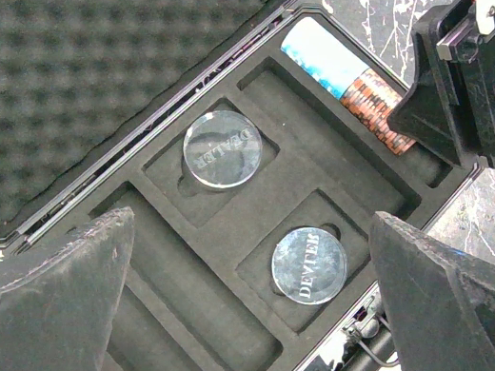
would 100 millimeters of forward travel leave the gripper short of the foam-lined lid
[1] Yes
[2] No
[1] Yes
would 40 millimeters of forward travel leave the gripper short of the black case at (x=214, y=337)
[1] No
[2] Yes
[1] No
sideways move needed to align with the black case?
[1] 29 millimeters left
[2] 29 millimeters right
[1] 29 millimeters left
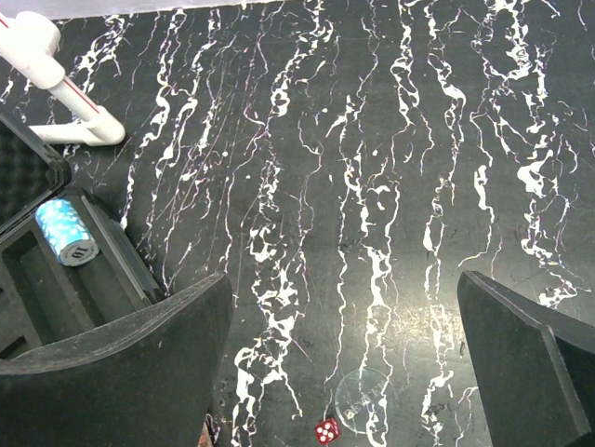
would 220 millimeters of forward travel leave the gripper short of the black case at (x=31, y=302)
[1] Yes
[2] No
[2] No
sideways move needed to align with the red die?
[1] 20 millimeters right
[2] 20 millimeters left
[2] 20 millimeters left
